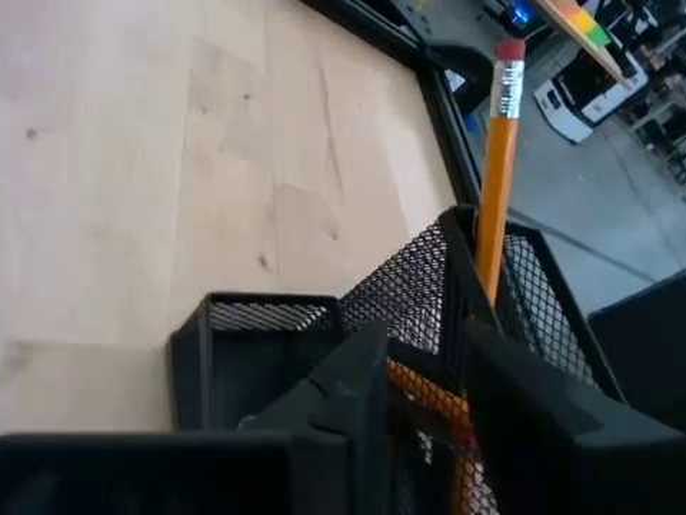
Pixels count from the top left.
The surface at 452,424 is how far from the surface at 620,335? (in m) Answer: About 2.464 meters.
What distance is the surface at 27,355 from the camera at? (in m) Answer: About 0.147 meters.
Which has the larger distance to the camera, the surface at 620,335 or the surface at 195,129? Answer: The surface at 620,335.
What's the z-distance of the surface at 355,37 from the camera? (in m) Answer: About 0.401 meters.
The surface at 452,424 — depth? (in m) Answer: About 0.128 meters.
